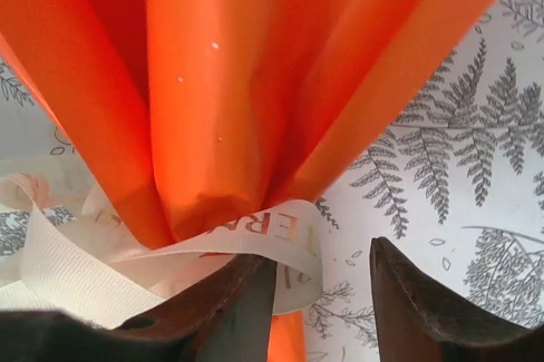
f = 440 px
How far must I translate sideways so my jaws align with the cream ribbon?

2.8 inches to the left

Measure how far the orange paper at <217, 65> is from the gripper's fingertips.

2.8 inches

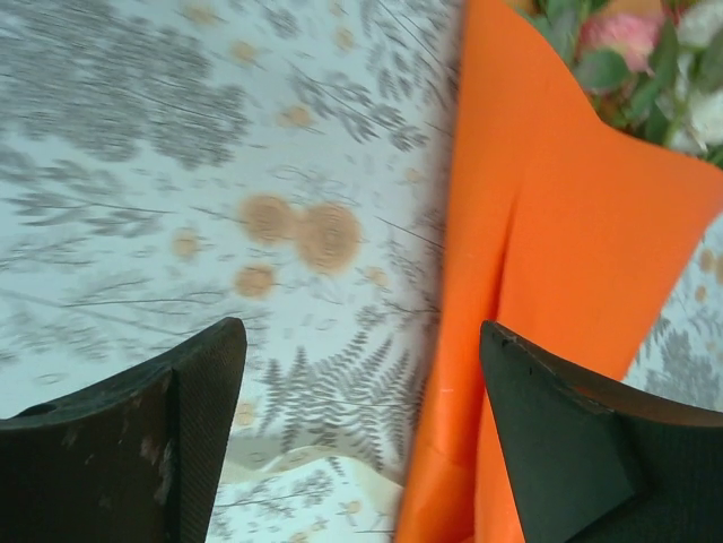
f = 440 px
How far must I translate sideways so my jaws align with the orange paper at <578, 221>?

6.6 inches to the right

